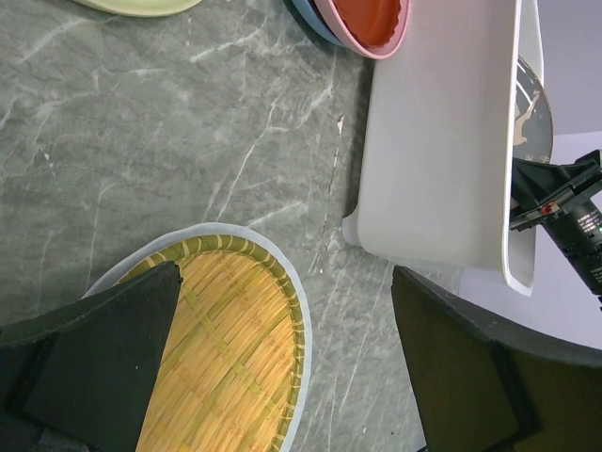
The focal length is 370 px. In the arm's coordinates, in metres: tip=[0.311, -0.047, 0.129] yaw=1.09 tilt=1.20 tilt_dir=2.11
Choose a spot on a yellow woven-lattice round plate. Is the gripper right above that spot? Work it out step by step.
Yellow woven-lattice round plate: pixel (229, 383)
Where the gripper would land: (184, 264)
Gap right in the picture ≈ 0.046 m
Gap up in the picture ≈ -0.077 m
Picture right, in the arm's axes = (cos(yaw), sin(yaw)) = (cos(1.09), sin(1.09)) = (0.462, 0.887)
Picture up, in the arm's axes = (-sin(yaw), cos(yaw)) = (-0.887, 0.462)
Move = gap right · picture right + gap up · picture up = 0.046 · (0.462, 0.887) + (-0.077) · (-0.887, 0.462) = (0.090, 0.005) m
Target = tip + move = (0.311, -0.047) + (0.090, 0.005) = (0.401, -0.042) m
Length of the move = √(0.090² + 0.005²) = 0.090 m
Lined up (within 0.02 m)? 0.090 ≥ 0.02, so no
